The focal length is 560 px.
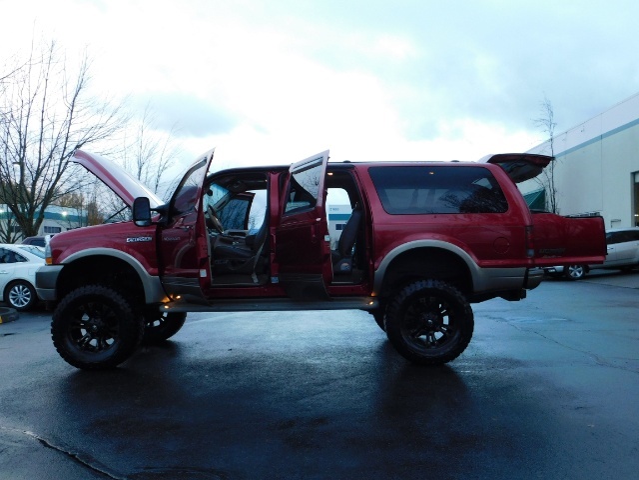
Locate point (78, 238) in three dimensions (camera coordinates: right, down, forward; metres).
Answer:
(-2.59, -0.02, 6.03)

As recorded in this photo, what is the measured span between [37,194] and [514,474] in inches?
821

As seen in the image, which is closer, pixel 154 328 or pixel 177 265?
pixel 177 265

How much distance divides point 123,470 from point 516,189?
184 inches

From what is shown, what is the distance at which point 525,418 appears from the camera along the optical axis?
4199mm

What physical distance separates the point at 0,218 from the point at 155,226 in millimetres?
30654

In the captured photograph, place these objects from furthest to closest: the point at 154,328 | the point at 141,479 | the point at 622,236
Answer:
the point at 622,236
the point at 154,328
the point at 141,479

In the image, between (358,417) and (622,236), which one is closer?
(358,417)

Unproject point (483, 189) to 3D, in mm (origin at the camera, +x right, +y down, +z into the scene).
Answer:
(1795, -551, 6129)

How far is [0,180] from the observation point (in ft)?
58.3

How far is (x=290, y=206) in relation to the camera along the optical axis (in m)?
5.85

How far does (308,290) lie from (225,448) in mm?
2193

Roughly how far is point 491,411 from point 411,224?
83.9 inches

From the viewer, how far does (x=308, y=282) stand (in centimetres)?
561

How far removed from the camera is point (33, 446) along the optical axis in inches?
150

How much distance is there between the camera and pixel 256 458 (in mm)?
3557

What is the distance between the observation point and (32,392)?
5152 millimetres

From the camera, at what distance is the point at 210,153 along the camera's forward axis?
228 inches

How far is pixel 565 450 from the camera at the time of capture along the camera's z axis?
11.7ft

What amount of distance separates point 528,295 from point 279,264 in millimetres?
9674

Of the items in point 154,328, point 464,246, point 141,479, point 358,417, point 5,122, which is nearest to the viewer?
point 141,479

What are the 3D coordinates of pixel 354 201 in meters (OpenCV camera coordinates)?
(0.43, -0.47, 6.88)

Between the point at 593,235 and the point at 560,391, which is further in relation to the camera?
the point at 593,235
